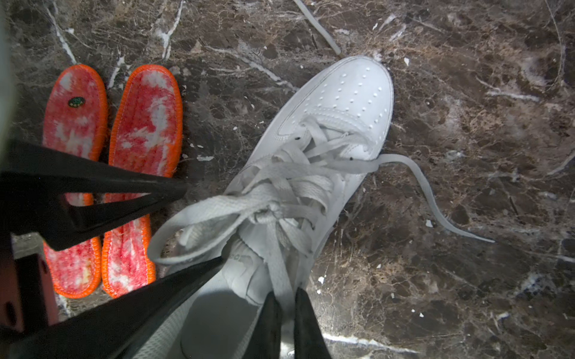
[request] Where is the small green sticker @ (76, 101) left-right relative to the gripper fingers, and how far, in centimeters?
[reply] left: 23.1
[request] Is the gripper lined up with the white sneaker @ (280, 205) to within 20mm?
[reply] no
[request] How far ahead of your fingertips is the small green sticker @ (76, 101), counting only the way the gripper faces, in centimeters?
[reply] 17.2
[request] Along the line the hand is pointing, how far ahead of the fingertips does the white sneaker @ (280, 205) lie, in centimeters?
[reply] 1.7
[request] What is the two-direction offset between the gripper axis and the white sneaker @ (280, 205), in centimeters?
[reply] left: 0.3, up: 3.8
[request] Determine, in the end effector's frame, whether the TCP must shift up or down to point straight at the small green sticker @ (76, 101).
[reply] up
